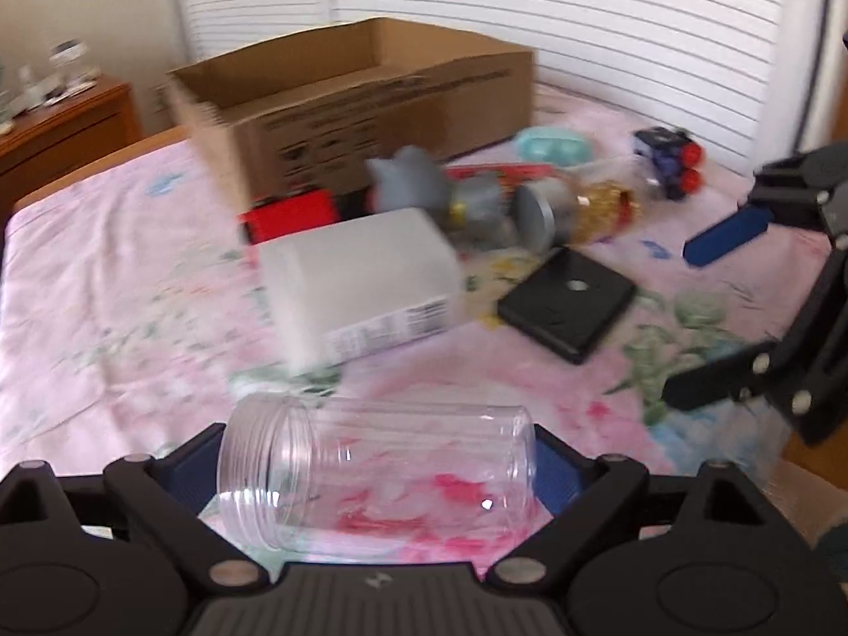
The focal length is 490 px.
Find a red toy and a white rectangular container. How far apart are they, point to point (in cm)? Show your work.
Red toy: pixel (289, 217), depth: about 23.7 cm
White rectangular container: pixel (364, 282), depth: about 19.7 cm
Difference in the image plane: about 5.2 cm
Depth difference = 23.7 - 19.7 = 4.0 cm
Total distance = sqrt(difference in the image plane^2 + depth difference^2) = sqrt(5.2^2 + 4.0^2) = 6.6 cm
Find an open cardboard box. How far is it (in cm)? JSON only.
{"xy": [383, 100], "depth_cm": 28.5}
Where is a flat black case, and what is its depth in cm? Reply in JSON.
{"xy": [569, 302], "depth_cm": 22.2}
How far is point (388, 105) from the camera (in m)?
0.289
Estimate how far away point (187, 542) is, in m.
0.066
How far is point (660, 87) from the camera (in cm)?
47.2
